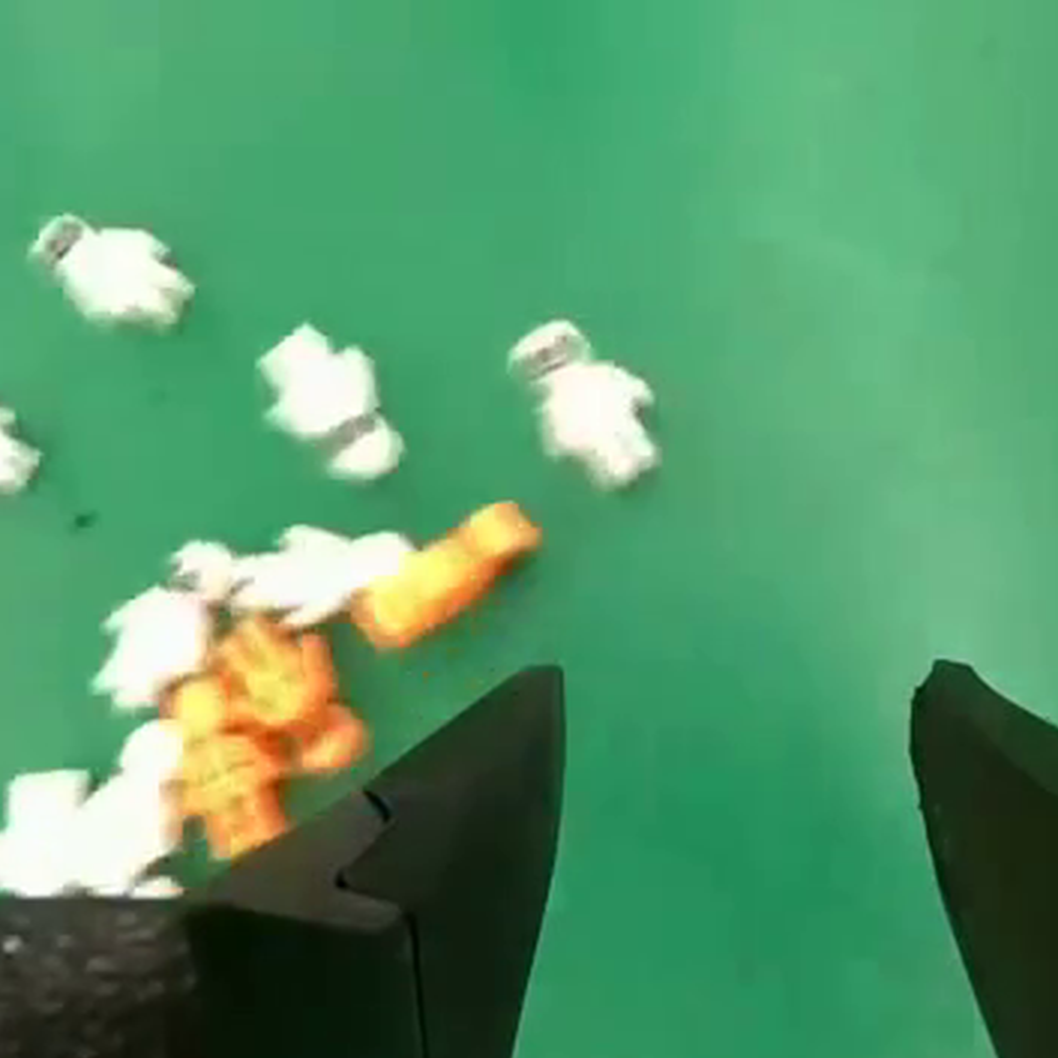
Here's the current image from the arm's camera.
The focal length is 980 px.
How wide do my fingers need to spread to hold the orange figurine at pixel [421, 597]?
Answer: 0.6 inches.
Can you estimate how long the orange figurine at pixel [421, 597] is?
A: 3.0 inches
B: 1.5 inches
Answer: B
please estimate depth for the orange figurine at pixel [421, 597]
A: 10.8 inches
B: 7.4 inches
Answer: B
